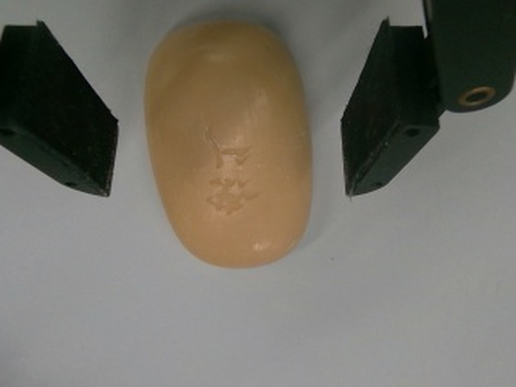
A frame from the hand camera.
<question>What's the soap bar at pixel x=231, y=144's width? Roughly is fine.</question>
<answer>6 centimetres</answer>
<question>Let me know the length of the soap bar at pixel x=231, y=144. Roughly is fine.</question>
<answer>9 centimetres</answer>
